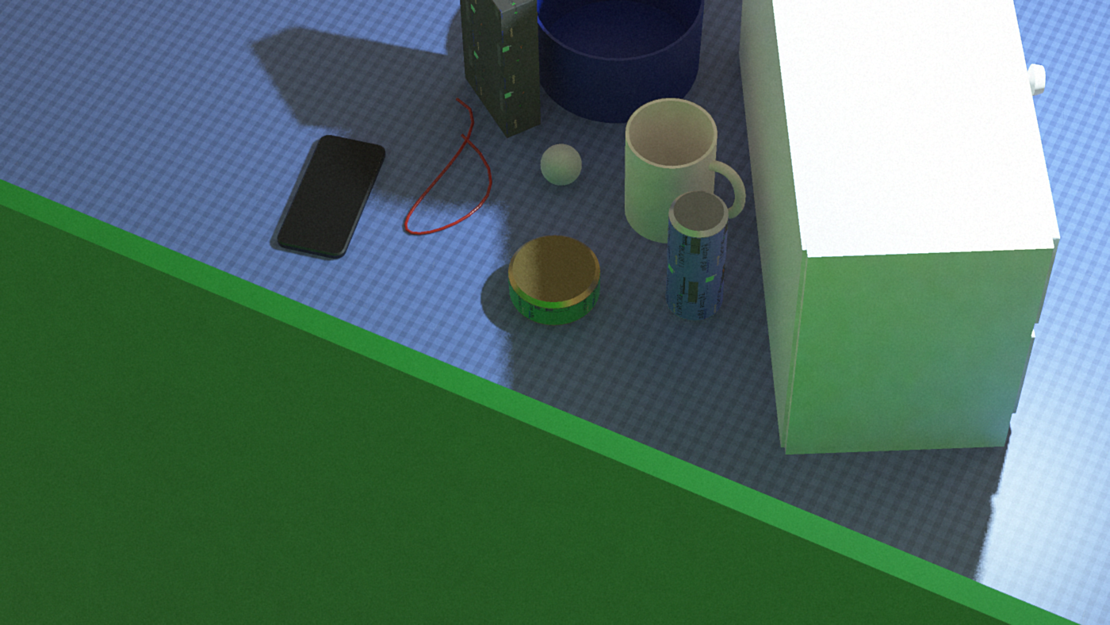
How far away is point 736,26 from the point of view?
244.4 cm

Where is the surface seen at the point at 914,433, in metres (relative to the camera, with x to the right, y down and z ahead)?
(0.317, 0.107, 2.121)

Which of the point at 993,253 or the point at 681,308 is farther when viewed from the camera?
the point at 681,308

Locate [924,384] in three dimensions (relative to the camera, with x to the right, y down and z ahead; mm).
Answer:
(316, 61, 2059)

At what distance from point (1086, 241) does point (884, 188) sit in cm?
40.7

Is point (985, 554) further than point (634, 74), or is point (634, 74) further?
point (634, 74)

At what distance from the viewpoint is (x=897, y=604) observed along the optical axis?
5.265 feet

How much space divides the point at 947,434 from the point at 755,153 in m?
0.343

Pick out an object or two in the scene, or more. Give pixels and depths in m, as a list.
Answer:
- phone [331, 197]: 2.312 m

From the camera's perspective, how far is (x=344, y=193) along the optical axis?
2315mm

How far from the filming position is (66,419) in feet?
6.598

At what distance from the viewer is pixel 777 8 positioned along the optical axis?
6.774 feet

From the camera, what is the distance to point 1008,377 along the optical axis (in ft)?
6.741

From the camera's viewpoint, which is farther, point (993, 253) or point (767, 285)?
point (767, 285)

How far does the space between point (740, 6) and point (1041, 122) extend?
1.078 feet

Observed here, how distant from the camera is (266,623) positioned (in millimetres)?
2141

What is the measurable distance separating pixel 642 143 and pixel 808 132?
319mm

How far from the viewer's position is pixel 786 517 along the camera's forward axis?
1.606m
